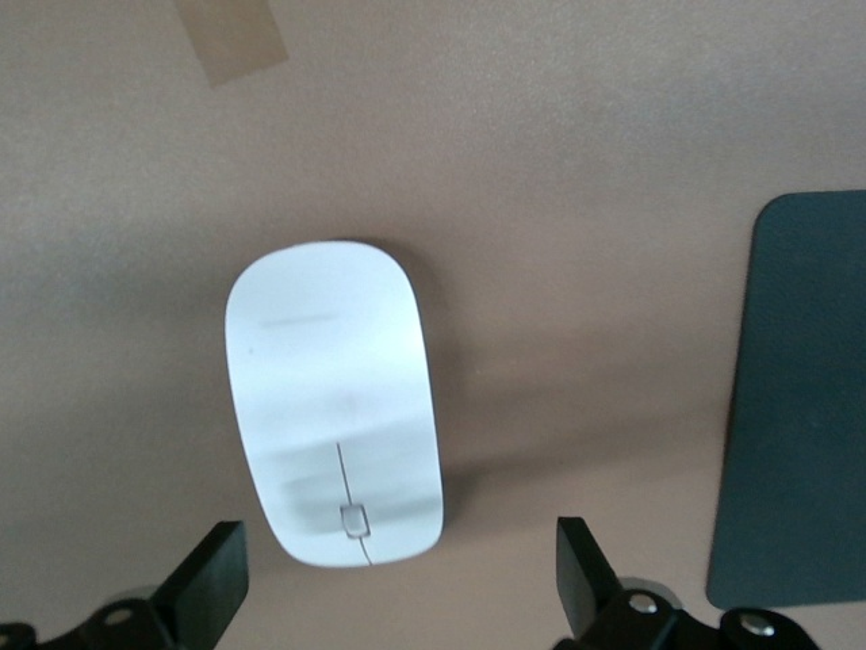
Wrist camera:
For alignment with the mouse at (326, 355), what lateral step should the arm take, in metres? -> left by 0.023 metres
